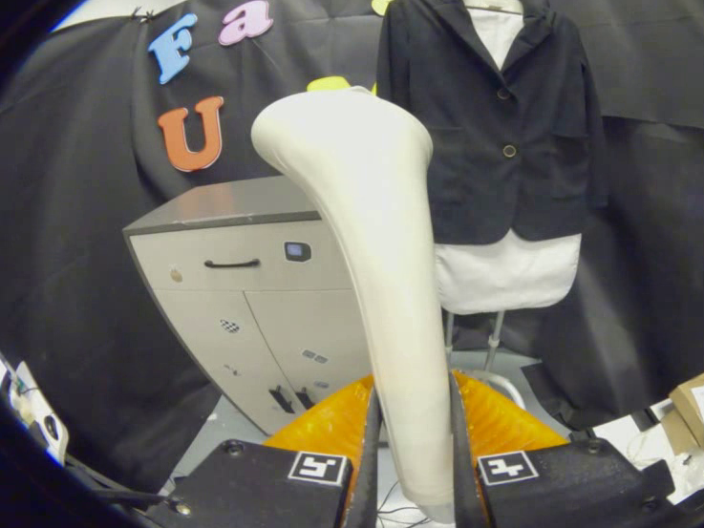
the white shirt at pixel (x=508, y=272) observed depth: 22.0 inches.
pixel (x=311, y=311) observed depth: 22.5 inches.
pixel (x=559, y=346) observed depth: 40.7 inches.
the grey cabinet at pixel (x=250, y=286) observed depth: 21.7 inches.
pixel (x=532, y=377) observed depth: 41.8 inches.
